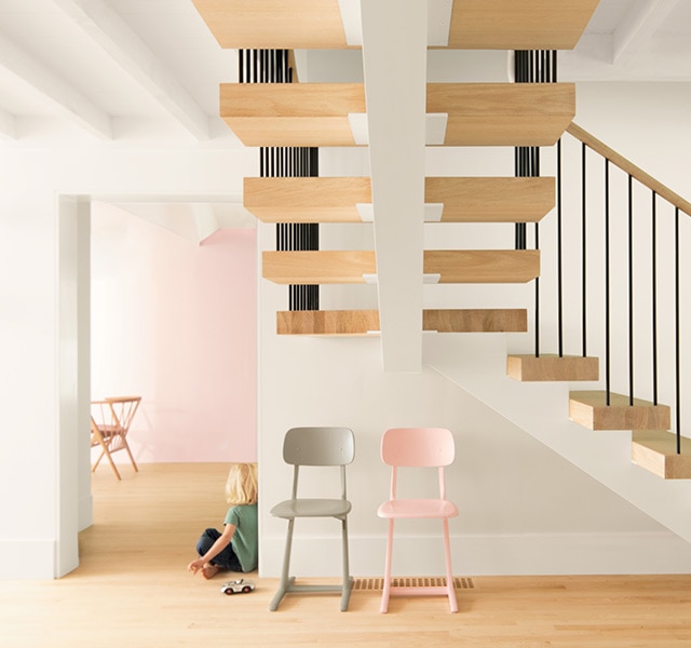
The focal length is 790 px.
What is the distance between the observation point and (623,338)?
480cm

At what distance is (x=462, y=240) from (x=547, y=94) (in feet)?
7.64

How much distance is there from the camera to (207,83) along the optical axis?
432 centimetres

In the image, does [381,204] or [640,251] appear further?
[640,251]

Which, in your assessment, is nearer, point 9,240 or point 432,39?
point 432,39

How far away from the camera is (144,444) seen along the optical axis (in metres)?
8.92

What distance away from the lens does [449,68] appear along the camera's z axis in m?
4.69

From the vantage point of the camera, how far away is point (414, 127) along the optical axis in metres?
2.11

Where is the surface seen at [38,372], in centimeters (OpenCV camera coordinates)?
(-185, 29, 475)

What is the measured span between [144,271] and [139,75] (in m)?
5.50

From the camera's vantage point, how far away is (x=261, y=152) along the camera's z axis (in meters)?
3.13

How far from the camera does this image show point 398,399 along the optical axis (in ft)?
15.5

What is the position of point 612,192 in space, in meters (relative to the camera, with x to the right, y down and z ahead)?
(1.64, -0.81, 4.86)

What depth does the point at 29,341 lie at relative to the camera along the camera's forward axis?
475 cm

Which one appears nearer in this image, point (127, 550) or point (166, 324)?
point (127, 550)

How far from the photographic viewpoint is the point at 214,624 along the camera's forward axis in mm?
3924

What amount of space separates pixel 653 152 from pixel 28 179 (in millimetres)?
3822

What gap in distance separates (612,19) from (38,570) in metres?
4.43

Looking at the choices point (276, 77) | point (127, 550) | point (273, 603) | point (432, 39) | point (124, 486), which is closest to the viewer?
point (432, 39)

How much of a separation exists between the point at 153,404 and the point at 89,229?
341 centimetres

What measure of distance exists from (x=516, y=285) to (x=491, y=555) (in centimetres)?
162

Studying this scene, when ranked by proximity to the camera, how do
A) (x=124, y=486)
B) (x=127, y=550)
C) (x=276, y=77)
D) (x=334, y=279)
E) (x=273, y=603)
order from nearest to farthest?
(x=276, y=77)
(x=334, y=279)
(x=273, y=603)
(x=127, y=550)
(x=124, y=486)

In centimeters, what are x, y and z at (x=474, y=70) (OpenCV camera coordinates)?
(77, -151, 470)
